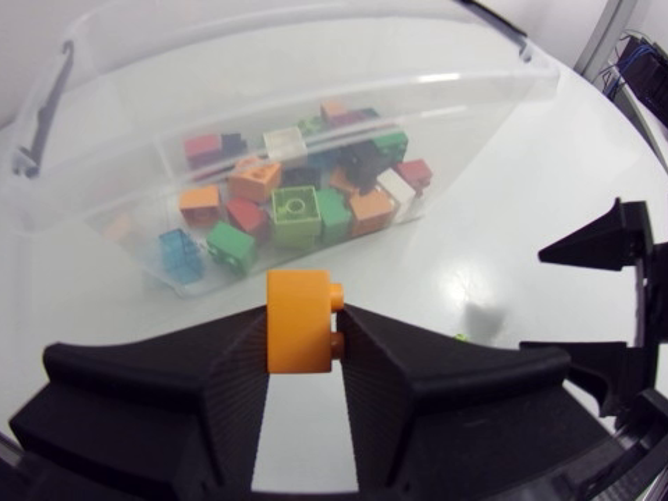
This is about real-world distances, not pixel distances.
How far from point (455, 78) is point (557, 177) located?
35.3 centimetres

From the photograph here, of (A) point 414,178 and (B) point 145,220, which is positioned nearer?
(B) point 145,220

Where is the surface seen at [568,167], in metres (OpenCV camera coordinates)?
(0.345, -0.110, 0.354)

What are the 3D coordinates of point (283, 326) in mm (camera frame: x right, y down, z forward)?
(-14, 22, 88)

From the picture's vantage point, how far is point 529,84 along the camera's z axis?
11.7 cm

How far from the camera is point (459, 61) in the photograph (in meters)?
0.193

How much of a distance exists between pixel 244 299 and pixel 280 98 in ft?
0.589

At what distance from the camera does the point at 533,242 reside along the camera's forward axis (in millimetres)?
287

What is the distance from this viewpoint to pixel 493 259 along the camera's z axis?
273 mm

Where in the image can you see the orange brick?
(301, 313)

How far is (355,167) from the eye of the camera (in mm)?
155

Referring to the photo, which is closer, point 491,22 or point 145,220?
point 145,220

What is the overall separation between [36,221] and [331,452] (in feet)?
0.711

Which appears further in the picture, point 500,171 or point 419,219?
point 500,171

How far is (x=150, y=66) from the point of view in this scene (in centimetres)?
17.8

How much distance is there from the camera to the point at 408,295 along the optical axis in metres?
0.249

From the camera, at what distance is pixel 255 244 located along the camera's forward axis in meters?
0.189

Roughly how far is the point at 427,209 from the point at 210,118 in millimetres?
241
